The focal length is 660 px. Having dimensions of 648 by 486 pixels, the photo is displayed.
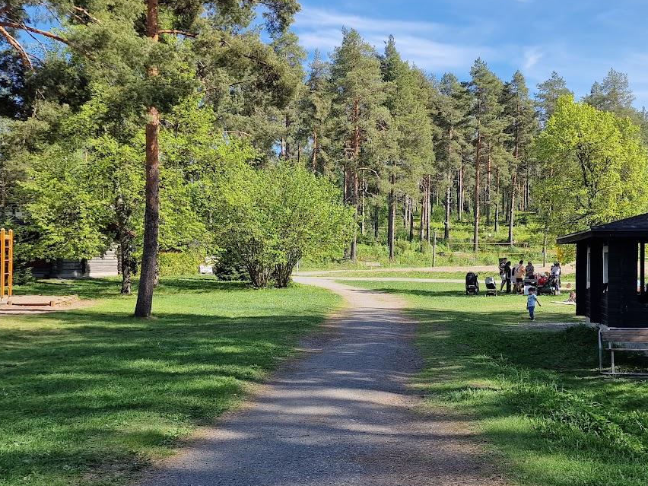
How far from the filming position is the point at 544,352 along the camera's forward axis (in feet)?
43.5

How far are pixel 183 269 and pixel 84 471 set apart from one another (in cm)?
2462

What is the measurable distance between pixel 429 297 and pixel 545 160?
1036 cm

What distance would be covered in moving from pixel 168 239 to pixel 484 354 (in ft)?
58.4

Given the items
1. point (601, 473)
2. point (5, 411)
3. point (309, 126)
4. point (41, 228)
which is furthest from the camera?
point (309, 126)

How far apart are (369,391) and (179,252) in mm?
20548

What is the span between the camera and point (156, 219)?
762 inches

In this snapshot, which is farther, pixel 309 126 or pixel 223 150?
pixel 309 126

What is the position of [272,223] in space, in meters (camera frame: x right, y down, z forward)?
(-2.43, -0.92, 31.38)

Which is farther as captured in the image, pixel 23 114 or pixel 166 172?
pixel 166 172

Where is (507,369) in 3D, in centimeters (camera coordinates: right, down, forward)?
(308, 212, 1108)

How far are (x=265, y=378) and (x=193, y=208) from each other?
20065 millimetres

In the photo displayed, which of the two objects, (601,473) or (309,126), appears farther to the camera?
(309,126)

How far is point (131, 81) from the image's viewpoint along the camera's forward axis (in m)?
15.6

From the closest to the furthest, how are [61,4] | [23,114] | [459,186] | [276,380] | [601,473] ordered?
[601,473] → [276,380] → [61,4] → [23,114] → [459,186]

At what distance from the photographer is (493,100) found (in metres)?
61.9

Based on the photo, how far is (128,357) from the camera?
1174 cm

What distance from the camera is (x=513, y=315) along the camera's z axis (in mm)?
20502

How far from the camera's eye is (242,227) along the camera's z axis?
30.5 metres

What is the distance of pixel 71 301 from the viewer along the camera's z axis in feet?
77.5

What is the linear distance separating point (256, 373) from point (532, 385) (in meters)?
4.22

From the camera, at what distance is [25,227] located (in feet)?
98.8

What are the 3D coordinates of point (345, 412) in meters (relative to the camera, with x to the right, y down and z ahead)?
(0.27, 2.10, 8.14)
